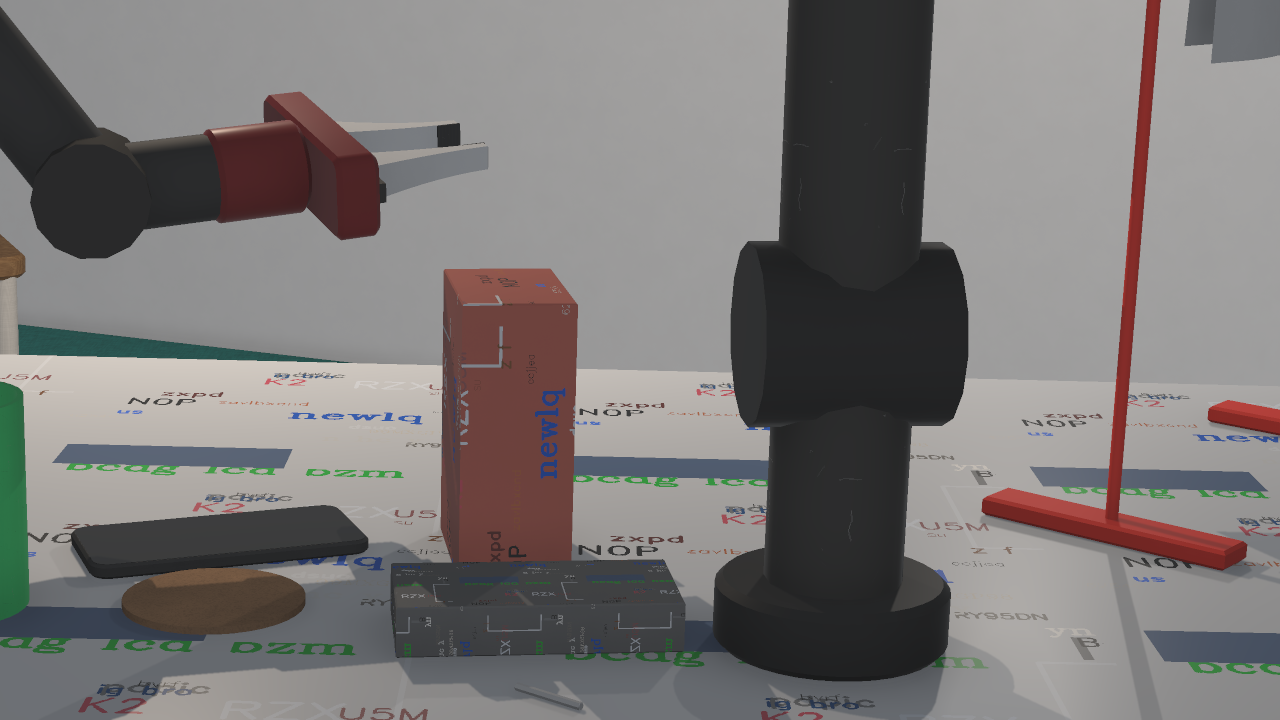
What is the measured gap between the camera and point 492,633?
1142mm

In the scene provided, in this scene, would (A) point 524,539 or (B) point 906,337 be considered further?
(A) point 524,539

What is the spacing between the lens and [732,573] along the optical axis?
3.850 ft

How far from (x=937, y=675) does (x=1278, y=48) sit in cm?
51.7

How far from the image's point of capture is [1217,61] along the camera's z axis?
1.364m

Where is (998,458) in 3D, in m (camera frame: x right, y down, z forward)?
(0.241, 0.066, 1.540)

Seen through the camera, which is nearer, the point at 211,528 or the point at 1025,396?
the point at 211,528

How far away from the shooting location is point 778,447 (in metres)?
1.142

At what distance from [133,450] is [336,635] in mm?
378

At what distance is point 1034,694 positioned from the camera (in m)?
1.117

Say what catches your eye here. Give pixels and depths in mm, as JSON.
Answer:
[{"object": "phone", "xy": [217, 541], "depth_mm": 1285}]

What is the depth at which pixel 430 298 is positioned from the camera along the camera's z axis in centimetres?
435.2

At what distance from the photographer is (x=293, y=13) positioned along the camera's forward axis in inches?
170.23

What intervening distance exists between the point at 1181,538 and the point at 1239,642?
0.143 meters

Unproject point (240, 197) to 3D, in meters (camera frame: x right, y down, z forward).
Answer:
(-0.235, -0.096, 1.349)

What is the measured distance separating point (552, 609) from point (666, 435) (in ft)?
1.437

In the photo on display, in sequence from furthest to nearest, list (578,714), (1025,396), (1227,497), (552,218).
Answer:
(552,218), (1025,396), (1227,497), (578,714)

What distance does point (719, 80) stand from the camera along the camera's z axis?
4076mm
